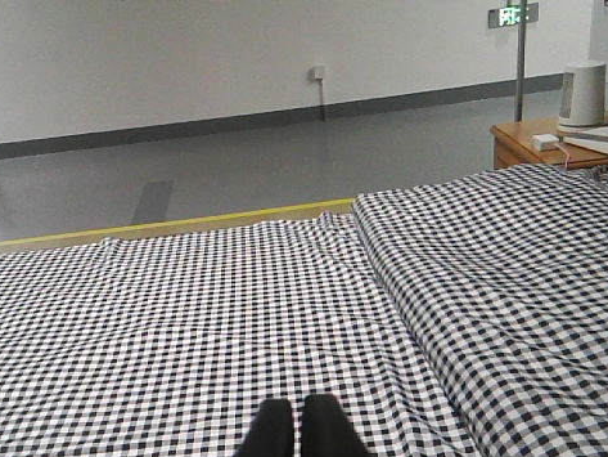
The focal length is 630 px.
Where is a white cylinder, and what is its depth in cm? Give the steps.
Position in the image: (585, 77)
Edge pixels: (581, 128), (583, 63)
Size in the image = √((583 - 581)² + (128 - 63)²) = 65 px
Actual size ≈ 18.0 cm
Depth = focal length · actual size / size in the image = 630 · 18.0 / 65 = 174.5 cm
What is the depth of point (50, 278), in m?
1.339
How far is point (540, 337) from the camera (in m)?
0.803
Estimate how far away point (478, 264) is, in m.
1.033
